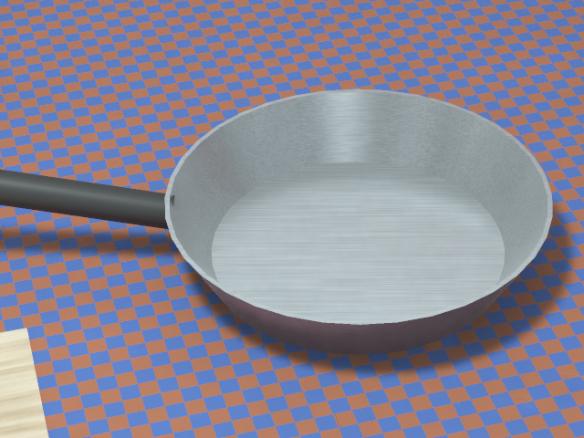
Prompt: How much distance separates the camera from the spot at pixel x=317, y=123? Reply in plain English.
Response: The scene depth at the spot at pixel x=317, y=123 is 114.2 centimetres.

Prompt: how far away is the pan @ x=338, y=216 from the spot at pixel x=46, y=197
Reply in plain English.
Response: The spot at pixel x=46, y=197 and the pan @ x=338, y=216 are 19.1 centimetres apart.

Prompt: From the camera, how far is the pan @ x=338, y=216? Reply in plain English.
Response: Relative to the camera, the pan @ x=338, y=216 sits at a depth of 110.0 centimetres.

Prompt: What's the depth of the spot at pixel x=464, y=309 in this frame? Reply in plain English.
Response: Measured from the camera, the spot at pixel x=464, y=309 is 97.4 centimetres away.

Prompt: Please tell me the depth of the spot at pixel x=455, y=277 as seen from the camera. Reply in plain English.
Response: Measured from the camera, the spot at pixel x=455, y=277 is 104.9 centimetres away.

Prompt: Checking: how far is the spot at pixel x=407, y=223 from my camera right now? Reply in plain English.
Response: The depth of the spot at pixel x=407, y=223 is 109.3 centimetres.

